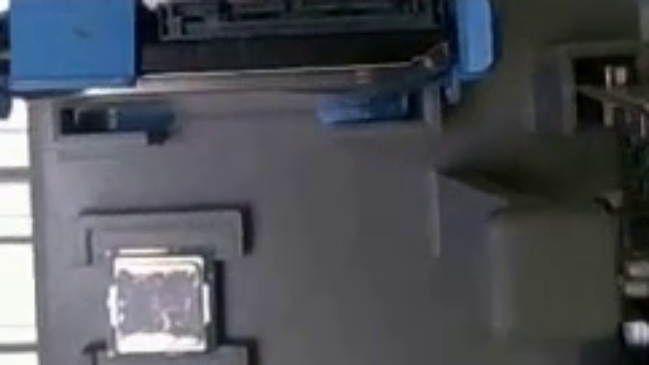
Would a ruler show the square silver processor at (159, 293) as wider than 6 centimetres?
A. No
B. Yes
A. No

